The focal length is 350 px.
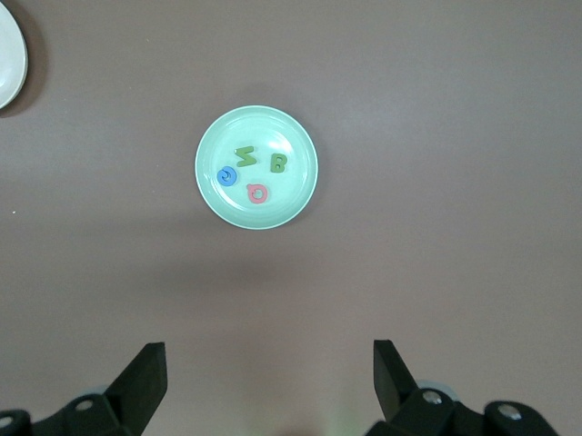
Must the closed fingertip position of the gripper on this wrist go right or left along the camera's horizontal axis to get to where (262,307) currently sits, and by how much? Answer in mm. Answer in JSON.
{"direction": "left", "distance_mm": 44}

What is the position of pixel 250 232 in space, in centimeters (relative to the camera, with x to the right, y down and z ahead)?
(-7.3, 2.2, 60.8)

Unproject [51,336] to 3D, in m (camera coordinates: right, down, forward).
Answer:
(-0.454, 0.220, 0.654)

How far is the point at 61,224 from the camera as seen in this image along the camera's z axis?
61.6cm

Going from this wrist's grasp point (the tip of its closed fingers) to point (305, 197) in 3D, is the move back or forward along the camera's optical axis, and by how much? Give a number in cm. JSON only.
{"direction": "forward", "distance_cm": 41.0}

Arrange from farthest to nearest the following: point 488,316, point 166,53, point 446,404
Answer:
point 488,316, point 166,53, point 446,404

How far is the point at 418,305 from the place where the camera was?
0.621m

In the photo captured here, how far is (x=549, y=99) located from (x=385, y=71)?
0.267 meters

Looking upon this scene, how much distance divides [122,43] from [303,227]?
1.380ft

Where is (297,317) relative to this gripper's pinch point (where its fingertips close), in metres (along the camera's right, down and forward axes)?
(0.019, 0.116, 0.468)

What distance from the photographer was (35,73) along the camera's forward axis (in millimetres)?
574

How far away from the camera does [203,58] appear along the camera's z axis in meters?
0.563

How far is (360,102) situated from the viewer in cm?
56.7

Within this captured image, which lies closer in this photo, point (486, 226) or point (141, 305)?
point (486, 226)

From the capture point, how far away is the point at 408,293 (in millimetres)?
618

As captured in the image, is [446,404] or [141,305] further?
[141,305]

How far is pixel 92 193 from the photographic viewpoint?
0.605 metres

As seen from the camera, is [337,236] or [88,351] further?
[88,351]

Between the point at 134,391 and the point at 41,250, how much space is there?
25.38 inches

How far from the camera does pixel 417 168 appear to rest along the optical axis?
1.906 ft

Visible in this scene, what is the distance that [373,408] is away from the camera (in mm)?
659

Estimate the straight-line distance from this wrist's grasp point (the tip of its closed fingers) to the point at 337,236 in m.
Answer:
0.450

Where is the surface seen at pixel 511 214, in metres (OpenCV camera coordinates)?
(0.368, -0.008, 0.589)

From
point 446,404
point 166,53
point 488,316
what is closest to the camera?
point 446,404

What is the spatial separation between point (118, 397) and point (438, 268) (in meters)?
0.585

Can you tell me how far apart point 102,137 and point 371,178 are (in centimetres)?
45.7

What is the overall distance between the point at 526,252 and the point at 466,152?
20.6 centimetres
